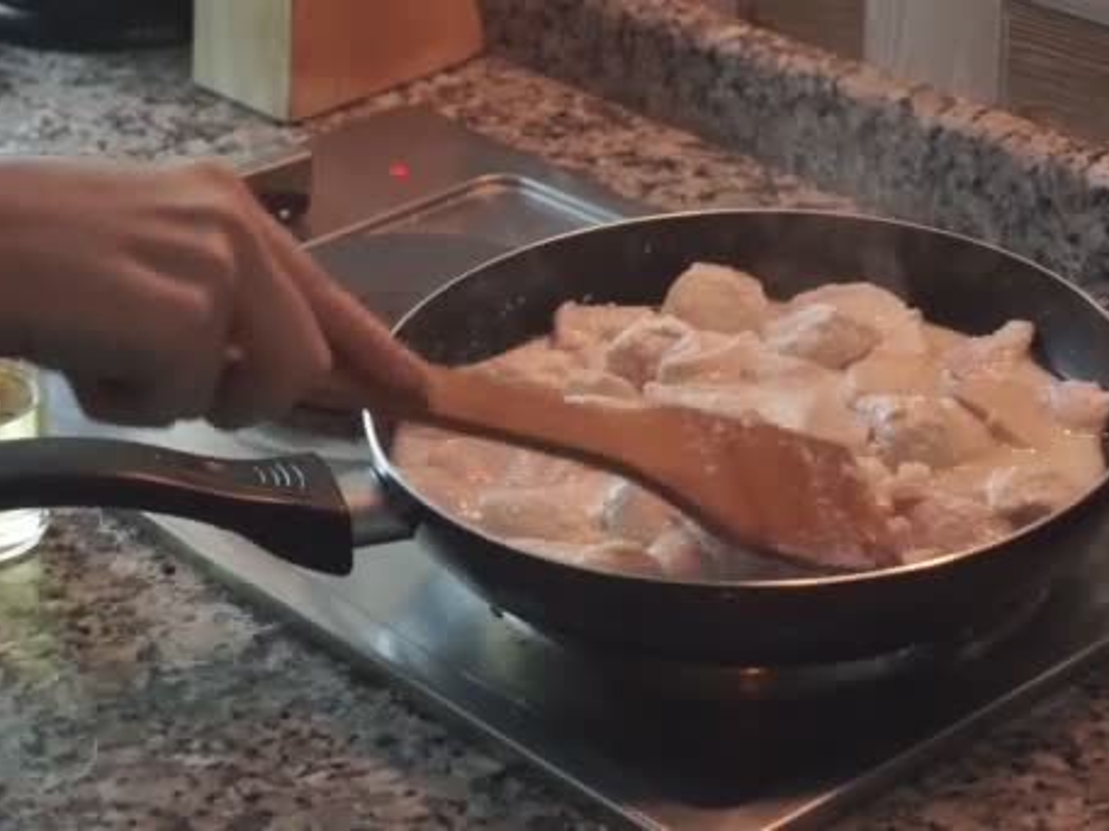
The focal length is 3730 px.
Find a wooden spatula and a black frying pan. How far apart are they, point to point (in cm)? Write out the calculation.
Wooden spatula: pixel (670, 460), depth ≈ 130.4 cm
Black frying pan: pixel (580, 591), depth ≈ 126.7 cm
Offset across the image ≈ 5.5 cm
Depth offset = 130.4 - 126.7 = 3.7 cm
Total distance = √(offset across the image² + depth offset²) = √(5.5² + 3.7²) = 6.6 cm
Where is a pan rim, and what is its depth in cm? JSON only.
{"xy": [828, 579], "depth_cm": 124.7}
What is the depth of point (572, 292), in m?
1.518
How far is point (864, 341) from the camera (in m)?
1.454
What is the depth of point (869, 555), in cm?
129.7
